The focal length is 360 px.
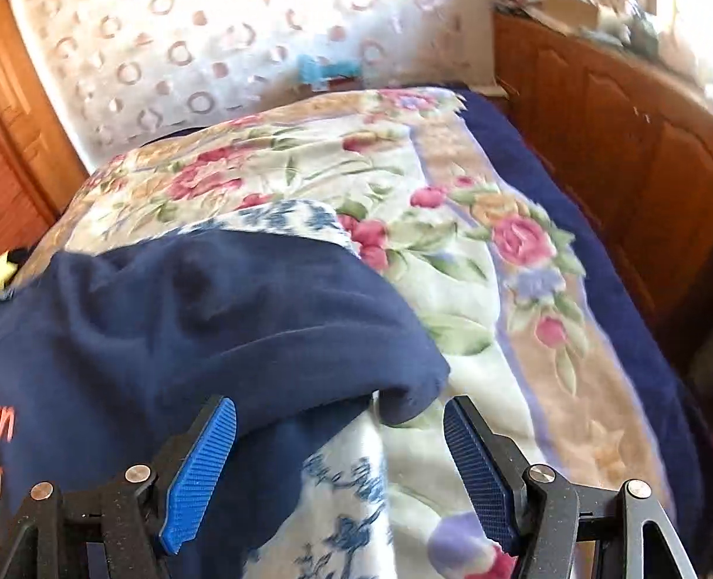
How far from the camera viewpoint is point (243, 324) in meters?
0.20

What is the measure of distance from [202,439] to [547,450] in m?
0.41

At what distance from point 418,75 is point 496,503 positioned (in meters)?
1.94

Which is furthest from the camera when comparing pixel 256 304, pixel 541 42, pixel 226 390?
pixel 541 42

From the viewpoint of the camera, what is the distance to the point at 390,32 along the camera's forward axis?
1436mm

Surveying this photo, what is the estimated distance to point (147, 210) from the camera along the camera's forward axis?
854mm

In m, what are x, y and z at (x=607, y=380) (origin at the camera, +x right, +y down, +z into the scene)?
(0.342, 0.118, 0.396)

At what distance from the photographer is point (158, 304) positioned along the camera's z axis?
22.6 cm

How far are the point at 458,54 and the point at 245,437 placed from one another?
1937mm

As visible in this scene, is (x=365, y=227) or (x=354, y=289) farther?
(x=365, y=227)

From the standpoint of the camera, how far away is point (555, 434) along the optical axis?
370mm

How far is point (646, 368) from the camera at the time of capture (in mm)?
390

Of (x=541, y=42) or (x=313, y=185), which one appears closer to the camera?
(x=313, y=185)

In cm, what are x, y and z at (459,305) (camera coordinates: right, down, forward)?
(14.8, 2.2, 51.1)

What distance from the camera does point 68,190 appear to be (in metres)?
1.05

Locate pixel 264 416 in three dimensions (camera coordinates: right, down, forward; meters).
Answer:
(-0.043, 0.059, 0.158)

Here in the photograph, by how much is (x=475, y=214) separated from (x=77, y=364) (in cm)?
63.0

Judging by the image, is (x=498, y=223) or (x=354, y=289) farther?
(x=498, y=223)

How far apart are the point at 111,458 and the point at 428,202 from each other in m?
0.64

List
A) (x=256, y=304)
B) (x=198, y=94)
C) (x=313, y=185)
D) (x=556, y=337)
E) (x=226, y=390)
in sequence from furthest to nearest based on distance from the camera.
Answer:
(x=198, y=94)
(x=313, y=185)
(x=556, y=337)
(x=256, y=304)
(x=226, y=390)

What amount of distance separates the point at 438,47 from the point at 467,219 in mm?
1400

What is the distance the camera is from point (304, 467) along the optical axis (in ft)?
0.50

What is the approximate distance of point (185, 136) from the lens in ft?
3.72
